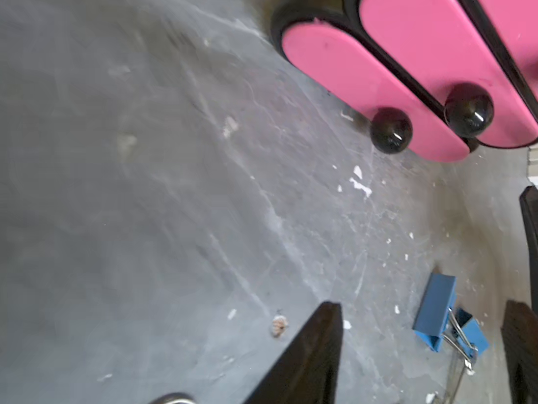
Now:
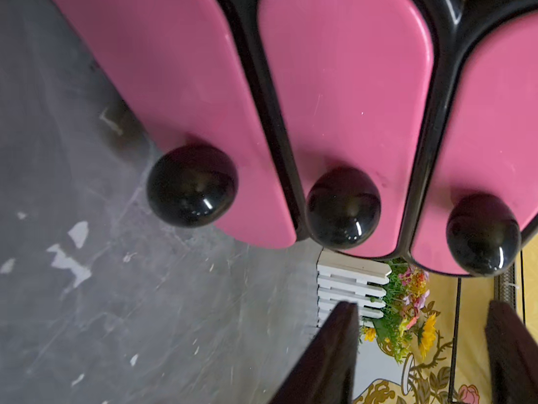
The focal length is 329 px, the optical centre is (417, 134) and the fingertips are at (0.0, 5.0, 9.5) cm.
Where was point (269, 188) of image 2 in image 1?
[431, 119]
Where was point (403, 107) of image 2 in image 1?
[460, 33]
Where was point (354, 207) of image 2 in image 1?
[471, 106]
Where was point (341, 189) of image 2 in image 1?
[461, 98]
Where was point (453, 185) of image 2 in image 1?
[532, 60]
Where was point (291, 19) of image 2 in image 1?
[380, 24]
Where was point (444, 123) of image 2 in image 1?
[492, 27]
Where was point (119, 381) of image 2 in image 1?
[408, 245]
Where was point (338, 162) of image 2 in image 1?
[454, 84]
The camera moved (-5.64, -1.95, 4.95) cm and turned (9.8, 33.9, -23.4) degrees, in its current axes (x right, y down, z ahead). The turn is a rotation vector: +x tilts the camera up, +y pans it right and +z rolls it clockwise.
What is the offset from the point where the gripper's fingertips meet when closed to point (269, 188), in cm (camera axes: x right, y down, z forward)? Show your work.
Same point in image 1: (431, 119)
Lens distortion: small
Corrected for the turn = (431, 119) rotated by (-9.8, -33.9, 23.4) degrees = (214, 141)
Parallax in x = 214 − 269 = -55 px
Pixels from centre = 214 − 417 = -203 px
Depth = (focal length × move right − pixels from centre × move ahead) ÷ parallax = (329 × (-5.64) − (-203) × 4.95) ÷ (-55) = (-1855.56 − (-1004.85)) ÷ (-55) = -850.71 ÷ (-55) = 15.5 cm
Right of the camera ≈ -7.0 cm
Down from the camera ≈ 2.4 cm
From the fingertips = (right, down, depth) − fingertips = (-7.0, 2.4, 15.5) − (0.0, 5.0, 9.5) = (-7.0, -2.6, 6.0) cm
Would closing now pinch that exact spot? no
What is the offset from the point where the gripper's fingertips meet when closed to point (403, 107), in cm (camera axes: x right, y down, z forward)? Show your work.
Same point in image 1: (460, 33)
Lens distortion: small
Corrected for the turn = (460, 33) rotated by (-9.8, -33.9, 23.4) degrees = (290, 72)
Parallax in x = 290 − 403 = -113 px
Pixels from centre = 290 − 417 = -127 px
Depth = (focal length × move right − pixels from centre × move ahead) ÷ parallax = (329 × (-5.64) − (-127) × 4.95) ÷ (-113) = (-1855.56 − (-628.65)) ÷ (-113) = -1226.91 ÷ (-113) = 10.9 cm
Right of the camera = (x − centre x) × depth ÷ focal length = (403 − 417) × 10.9 ÷ 329 = -0.5 cm
Down from the camera = (y − centre y) × depth ÷ focal length = (107 − 134) × 10.9 ÷ 329 = -0.9 cm
From the fingertips = (right, down, depth) − fingertips = (-0.5, -0.9, 10.9) − (0.0, 5.0, 9.5) = (-0.5, -5.9, 1.4) cm
Would closing now pinch that exact spot? no
